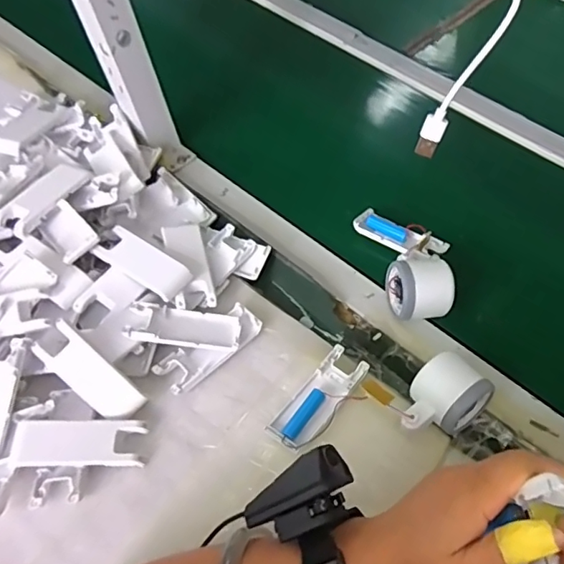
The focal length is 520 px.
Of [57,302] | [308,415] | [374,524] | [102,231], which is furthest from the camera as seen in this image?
[102,231]

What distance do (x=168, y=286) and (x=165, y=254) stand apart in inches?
1.44

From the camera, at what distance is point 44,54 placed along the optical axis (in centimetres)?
89.3

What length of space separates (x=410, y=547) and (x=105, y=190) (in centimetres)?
47.2

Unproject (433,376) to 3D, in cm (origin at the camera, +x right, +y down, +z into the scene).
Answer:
(13.1, 8.3, 43.3)

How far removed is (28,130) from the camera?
0.679 metres

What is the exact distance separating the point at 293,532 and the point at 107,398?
9.66 inches

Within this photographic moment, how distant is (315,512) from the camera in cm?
29.9

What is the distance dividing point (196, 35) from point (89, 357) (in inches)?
36.08

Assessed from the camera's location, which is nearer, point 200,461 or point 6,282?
point 200,461

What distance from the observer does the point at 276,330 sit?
52.7cm

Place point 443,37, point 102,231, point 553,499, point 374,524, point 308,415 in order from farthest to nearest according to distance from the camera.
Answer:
point 443,37 > point 102,231 > point 308,415 > point 374,524 > point 553,499

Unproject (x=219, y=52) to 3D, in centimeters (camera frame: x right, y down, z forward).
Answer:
(-11.6, -46.0, 117.6)

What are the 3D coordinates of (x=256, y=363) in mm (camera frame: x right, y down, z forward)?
(-22, 81, 507)

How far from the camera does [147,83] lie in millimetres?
645

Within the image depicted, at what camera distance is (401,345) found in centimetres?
50.6

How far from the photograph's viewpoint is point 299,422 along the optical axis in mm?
452

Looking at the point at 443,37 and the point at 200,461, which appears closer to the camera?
the point at 200,461

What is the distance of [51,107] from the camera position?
2.388 feet

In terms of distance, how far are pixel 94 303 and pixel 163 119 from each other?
0.812ft

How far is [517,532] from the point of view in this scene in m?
0.250

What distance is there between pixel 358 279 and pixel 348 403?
0.512ft

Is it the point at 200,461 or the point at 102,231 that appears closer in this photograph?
the point at 200,461
